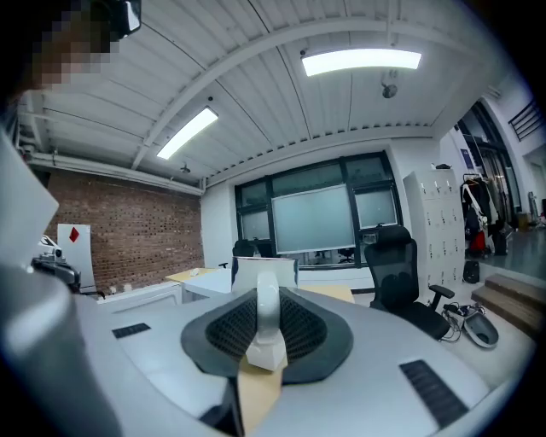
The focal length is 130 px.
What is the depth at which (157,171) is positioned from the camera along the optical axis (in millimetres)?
2470

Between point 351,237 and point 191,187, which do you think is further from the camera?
point 191,187

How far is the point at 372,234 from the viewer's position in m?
2.164

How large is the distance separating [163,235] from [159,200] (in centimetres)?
86.2

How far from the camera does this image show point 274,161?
8.671 feet

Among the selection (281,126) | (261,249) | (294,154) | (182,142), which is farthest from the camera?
(261,249)

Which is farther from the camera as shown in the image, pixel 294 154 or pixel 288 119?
pixel 294 154

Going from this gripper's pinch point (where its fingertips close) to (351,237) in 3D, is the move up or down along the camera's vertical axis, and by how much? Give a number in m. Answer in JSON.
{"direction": "down", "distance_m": 0.203}

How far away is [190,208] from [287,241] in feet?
9.182

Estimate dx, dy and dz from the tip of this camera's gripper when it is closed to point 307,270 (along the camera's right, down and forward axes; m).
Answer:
(0.841, 0.932, 2.585)

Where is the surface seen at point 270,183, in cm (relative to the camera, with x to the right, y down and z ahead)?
(3.9, -104.2, 314.4)

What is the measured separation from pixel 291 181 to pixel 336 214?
1.294 meters

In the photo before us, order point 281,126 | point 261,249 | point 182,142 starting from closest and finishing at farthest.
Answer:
point 182,142
point 281,126
point 261,249

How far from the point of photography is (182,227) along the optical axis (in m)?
3.038

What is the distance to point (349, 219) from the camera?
2.388 metres

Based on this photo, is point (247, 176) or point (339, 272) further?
point (247, 176)

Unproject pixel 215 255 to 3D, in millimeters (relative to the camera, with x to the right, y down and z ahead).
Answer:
(-1462, 832, 3344)

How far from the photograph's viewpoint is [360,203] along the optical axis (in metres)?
2.286

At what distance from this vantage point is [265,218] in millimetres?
3162

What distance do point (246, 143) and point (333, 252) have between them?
9.202 ft

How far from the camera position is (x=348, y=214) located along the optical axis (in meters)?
2.398

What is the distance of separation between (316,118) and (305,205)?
66.64 inches

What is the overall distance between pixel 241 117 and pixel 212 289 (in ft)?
7.273

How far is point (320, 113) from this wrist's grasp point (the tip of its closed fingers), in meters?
2.494

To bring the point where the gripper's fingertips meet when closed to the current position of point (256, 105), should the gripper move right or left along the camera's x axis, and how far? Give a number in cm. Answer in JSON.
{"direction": "left", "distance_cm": 17.2}

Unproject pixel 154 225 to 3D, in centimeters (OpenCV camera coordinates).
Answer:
(-259.5, 1.5, 239.5)

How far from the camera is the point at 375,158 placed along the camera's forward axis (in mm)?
2194
